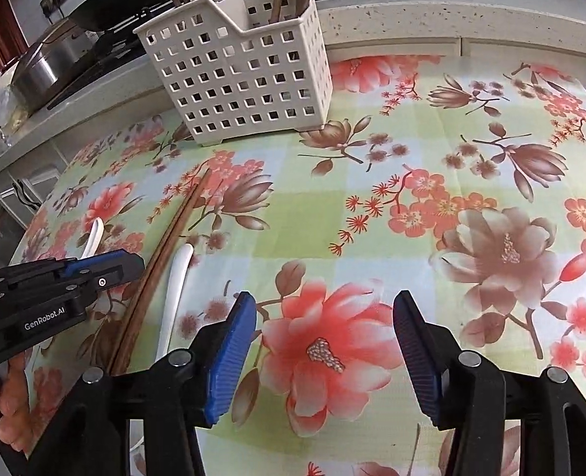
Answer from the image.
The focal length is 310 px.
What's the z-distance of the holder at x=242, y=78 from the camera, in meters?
0.234 meters
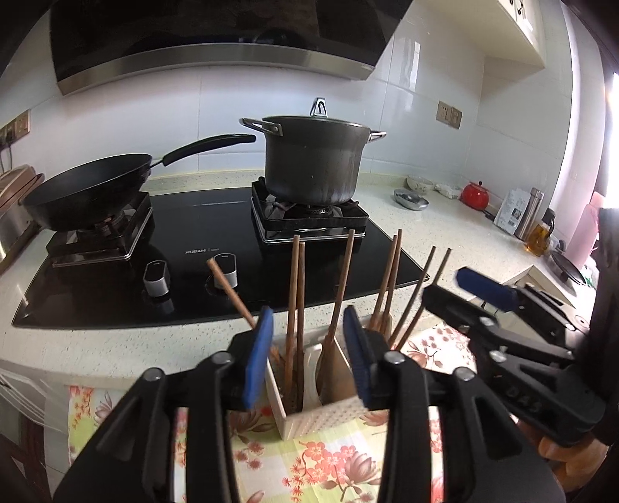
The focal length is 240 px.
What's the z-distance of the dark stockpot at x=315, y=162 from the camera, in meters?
0.368 meters
